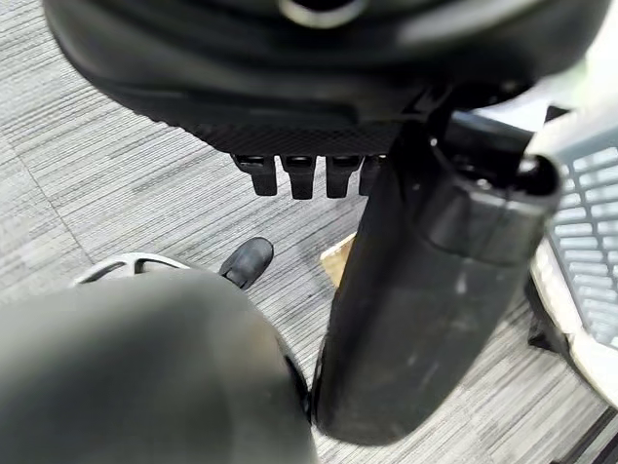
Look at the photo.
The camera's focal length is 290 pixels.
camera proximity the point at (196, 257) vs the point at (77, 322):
the point at (77, 322)
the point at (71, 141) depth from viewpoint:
22.5 in
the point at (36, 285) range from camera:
21.7 in
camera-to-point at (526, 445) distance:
27.6 in
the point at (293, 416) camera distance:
3.4 in
